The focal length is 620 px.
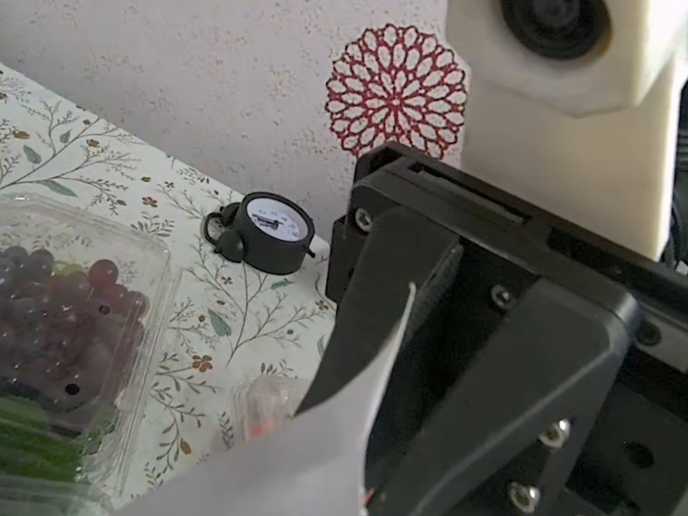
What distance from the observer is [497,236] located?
5.56 inches

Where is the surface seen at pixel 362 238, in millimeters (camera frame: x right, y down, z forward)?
(4, -5, 160)

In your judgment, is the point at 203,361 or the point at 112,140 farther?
the point at 112,140

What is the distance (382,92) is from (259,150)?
0.17 m

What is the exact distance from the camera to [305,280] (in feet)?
2.17

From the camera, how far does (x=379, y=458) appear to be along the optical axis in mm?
140

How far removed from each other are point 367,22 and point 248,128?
0.641 ft

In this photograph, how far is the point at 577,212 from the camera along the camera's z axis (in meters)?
0.15

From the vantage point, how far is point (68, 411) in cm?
34.5

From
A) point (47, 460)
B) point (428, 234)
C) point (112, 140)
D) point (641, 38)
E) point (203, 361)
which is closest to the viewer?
point (641, 38)

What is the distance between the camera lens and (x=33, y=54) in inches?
30.54

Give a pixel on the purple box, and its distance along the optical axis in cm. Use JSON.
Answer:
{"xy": [33, 318], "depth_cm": 37.6}

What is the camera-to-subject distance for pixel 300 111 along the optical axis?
0.74 m

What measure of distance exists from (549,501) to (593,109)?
86 mm

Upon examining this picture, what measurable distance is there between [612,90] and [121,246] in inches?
19.04

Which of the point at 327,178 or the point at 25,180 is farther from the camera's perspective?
the point at 327,178

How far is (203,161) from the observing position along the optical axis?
801 millimetres

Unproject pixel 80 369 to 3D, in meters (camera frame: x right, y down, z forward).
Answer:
(-0.153, 0.059, 0.366)
